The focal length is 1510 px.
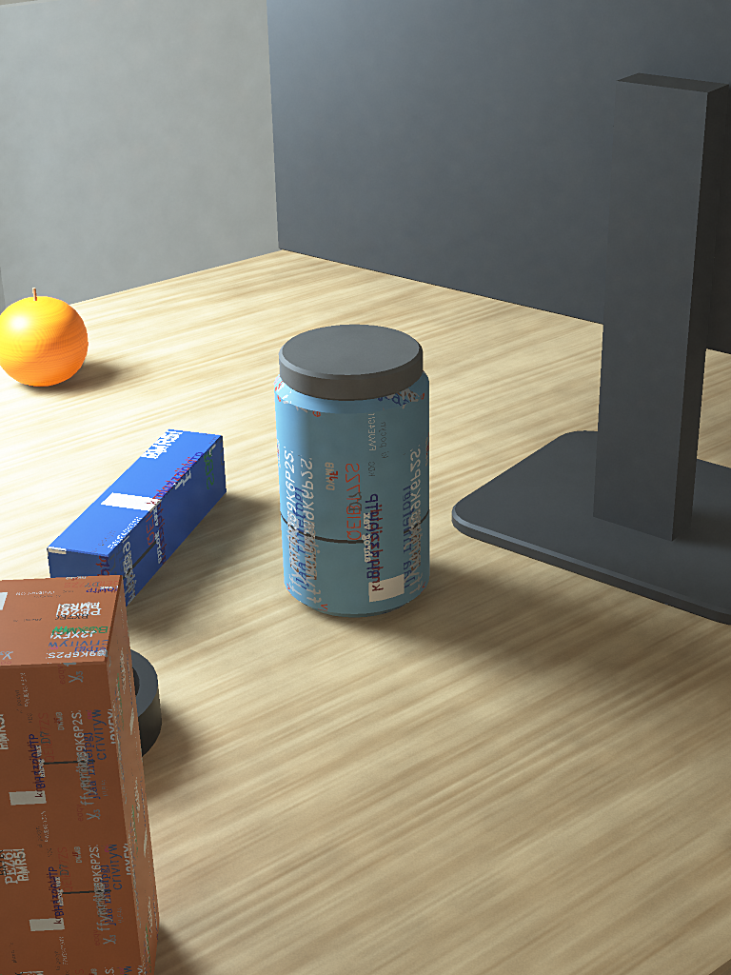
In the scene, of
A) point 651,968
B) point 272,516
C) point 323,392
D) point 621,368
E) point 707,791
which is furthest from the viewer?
point 272,516

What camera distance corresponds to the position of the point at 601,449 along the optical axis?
927 millimetres

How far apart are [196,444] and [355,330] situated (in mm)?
172

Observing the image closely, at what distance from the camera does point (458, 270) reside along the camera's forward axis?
38.53 inches

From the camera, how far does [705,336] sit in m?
0.879

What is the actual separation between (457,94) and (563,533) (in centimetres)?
27.7

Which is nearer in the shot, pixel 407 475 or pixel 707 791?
pixel 707 791

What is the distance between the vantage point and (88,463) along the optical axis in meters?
1.058

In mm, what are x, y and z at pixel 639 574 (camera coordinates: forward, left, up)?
(884, -160, -51)

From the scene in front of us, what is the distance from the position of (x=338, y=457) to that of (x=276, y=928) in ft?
0.878

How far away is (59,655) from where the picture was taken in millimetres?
523

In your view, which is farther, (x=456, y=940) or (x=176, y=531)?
(x=176, y=531)

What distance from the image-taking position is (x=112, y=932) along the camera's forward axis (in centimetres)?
57.2

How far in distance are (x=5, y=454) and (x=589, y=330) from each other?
496 millimetres

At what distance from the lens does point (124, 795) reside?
0.551m

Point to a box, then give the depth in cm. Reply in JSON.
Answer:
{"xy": [144, 512], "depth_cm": 89.6}

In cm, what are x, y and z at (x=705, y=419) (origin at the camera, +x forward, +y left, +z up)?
(110.2, -24.8, 5.0)

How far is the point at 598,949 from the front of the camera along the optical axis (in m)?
0.629
